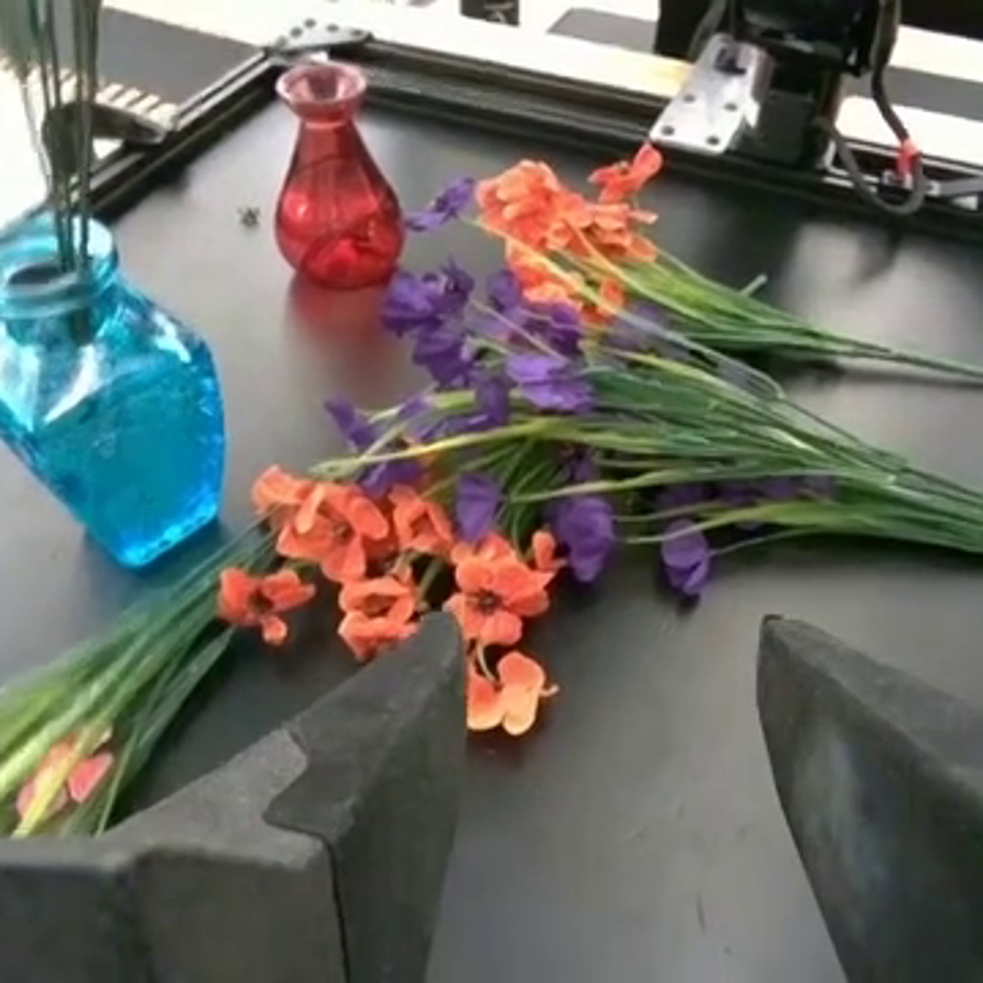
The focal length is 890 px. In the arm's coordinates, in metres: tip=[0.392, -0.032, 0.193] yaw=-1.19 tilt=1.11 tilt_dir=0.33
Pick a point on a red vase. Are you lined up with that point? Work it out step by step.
Red vase: pixel (334, 181)
Where the gripper would land if it went straight down: below the picture
Gap right in the picture ≈ -0.103 m
Gap up in the picture ≈ 0.368 m
Picture right, in the arm's axes = (cos(yaw), sin(yaw)) = (cos(-1.19), sin(-1.19)) = (0.372, -0.928)
Picture up, in the arm's axes = (-sin(yaw), cos(yaw)) = (0.928, 0.372)
Move = gap right × picture right + gap up × picture up = -0.103 × (0.372, -0.928) + 0.368 × (0.928, 0.372) = (0.303, 0.232) m
New position = tip + move = (0.392, -0.032) + (0.303, 0.232) = (0.695, 0.200) m
Distance to move = √(0.303² + 0.232²) = 0.382 m
Lined up (within 0.02 m)? 0.382 ≥ 0.02, so no
